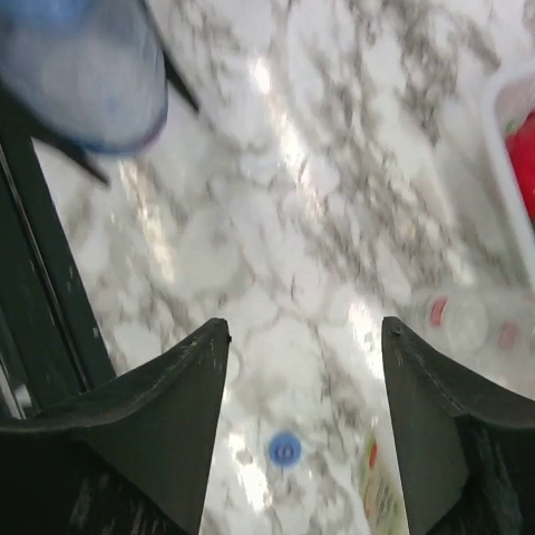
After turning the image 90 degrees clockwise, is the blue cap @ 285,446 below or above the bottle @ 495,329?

Above

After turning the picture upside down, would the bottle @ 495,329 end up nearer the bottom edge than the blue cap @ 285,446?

Yes

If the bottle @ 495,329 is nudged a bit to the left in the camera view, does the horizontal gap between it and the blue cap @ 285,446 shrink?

Yes

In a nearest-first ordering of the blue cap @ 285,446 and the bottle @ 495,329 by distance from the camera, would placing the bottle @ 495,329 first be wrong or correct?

Correct

